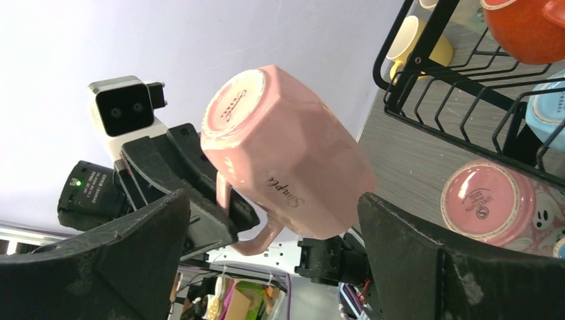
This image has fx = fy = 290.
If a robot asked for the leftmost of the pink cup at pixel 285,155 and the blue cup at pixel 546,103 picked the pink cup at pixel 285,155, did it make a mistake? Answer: no
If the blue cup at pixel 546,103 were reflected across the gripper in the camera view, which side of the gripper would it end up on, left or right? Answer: left
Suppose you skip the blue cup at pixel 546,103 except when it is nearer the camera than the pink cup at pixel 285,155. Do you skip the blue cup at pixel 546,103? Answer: yes
